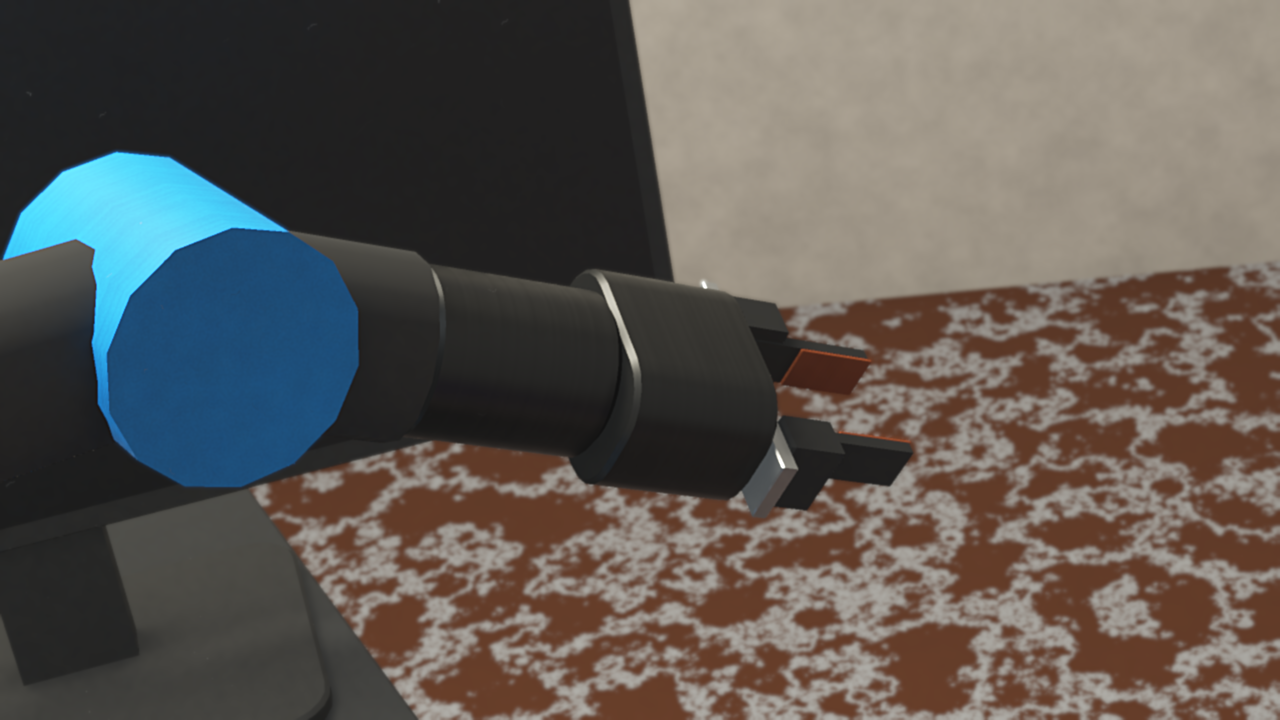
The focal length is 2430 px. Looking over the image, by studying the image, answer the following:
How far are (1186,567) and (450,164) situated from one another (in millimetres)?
1658

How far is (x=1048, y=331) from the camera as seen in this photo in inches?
120.93

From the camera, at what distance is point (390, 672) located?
2613mm

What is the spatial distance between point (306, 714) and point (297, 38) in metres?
0.299

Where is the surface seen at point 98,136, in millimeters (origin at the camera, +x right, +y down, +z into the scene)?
(-229, -95, 1026)

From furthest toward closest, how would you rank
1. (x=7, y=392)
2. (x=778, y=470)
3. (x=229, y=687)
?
(x=229, y=687), (x=778, y=470), (x=7, y=392)

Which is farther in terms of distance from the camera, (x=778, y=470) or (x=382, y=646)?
(x=382, y=646)

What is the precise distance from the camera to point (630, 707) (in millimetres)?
2489

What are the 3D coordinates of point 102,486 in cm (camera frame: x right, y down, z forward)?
(-24.3, 5.7, 109.4)

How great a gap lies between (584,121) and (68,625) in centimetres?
33.7

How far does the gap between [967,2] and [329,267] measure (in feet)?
7.985

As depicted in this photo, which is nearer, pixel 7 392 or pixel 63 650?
pixel 7 392

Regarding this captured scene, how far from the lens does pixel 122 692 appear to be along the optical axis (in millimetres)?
1120

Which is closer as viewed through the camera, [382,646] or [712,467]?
[712,467]

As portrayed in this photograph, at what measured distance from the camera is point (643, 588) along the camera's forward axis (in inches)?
105.68

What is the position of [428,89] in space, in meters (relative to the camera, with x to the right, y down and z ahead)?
(-0.092, -0.118, 1.055)

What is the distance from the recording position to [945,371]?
3.020 metres

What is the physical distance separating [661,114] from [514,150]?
2066 mm

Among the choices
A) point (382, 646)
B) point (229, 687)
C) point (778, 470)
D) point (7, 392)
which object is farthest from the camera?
point (382, 646)

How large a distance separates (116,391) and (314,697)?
0.466 meters

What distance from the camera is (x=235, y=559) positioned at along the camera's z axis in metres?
1.212

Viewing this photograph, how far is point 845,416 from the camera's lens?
295.7 centimetres

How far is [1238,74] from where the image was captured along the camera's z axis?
303.2 centimetres
